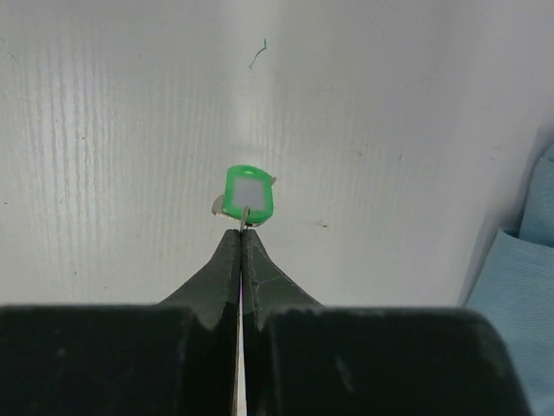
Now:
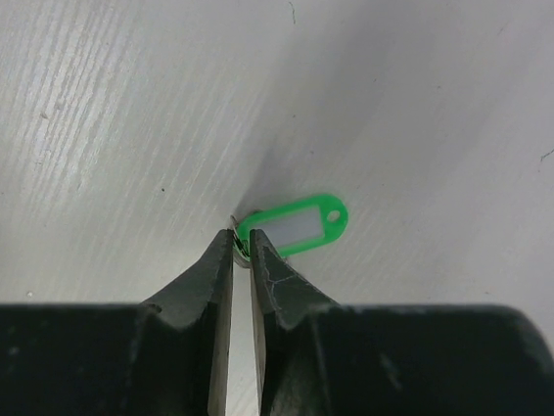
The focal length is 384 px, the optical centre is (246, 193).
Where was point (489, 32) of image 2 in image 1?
[151, 3]
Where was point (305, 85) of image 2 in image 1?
[51, 98]
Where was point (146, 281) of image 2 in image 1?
[32, 266]
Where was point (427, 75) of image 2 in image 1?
[127, 52]
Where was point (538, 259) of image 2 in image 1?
[303, 139]
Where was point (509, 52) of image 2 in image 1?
[175, 8]
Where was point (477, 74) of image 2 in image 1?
[162, 34]
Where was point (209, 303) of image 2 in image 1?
on the gripper
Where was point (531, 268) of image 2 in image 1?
[302, 148]
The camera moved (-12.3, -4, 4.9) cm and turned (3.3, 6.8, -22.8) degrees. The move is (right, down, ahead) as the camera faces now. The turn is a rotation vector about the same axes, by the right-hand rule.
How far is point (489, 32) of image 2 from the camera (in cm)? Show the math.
In image 1: (151, 3)
Lens distortion: small
Without the rotation = (151, 3) rotated by (-3.3, -6.8, 22.8) degrees = (184, -5)
Disparity in x = 184 - 489 = -305 px
Pixels from centre = 184 - 246 = -62 px
Depth = (focal length * move right - pixels from centre * move ahead) / disparity = (384 * (-12.3) - (-62) * 4.9) / (-305) = (-4723.2 - (-303.8)) / (-305) = -4419.4 / (-305) = 14.5 cm
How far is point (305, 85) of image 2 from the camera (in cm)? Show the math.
In image 1: (51, 98)
Lens distortion: small
Without the rotation = (51, 98) rotated by (-3.3, -6.8, 22.8) degrees = (47, 36)
Disparity in x = 47 - 305 = -258 px
Pixels from centre = 47 - 246 = -199 px
Depth = (focal length * move right - pixels from centre * move ahead) / disparity = (384 * (-12.3) - (-199) * 4.9) / (-258) = (-4723.2 - (-975.1)) / (-258) = -3748.1 / (-258) = 14.5 cm
